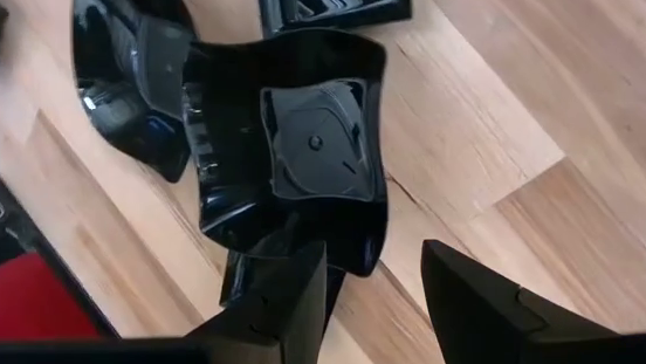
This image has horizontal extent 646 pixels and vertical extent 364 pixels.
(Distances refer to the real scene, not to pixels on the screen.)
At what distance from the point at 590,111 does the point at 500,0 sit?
5.0cm

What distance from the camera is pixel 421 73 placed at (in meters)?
0.149

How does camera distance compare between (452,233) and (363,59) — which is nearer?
(363,59)

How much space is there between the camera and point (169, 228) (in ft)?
0.794

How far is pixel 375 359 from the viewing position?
0.196 metres

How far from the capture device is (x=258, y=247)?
0.529ft

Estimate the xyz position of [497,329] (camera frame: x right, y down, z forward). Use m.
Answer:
(0.030, 0.025, 0.062)

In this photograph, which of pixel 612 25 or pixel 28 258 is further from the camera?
pixel 28 258

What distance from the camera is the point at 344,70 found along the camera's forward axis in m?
0.127

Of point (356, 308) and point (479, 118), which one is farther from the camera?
point (356, 308)

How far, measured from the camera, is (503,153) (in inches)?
5.60

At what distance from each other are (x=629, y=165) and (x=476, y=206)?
0.174 feet

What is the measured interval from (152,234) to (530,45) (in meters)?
0.234

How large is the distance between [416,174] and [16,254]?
31.4 centimetres

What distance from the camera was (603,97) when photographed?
0.404ft

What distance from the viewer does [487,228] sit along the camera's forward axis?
152 millimetres

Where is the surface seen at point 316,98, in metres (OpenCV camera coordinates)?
(-0.002, -0.029, 0.133)

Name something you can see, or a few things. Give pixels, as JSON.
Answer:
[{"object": "wavy-rimmed square plate", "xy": [311, 153]}]
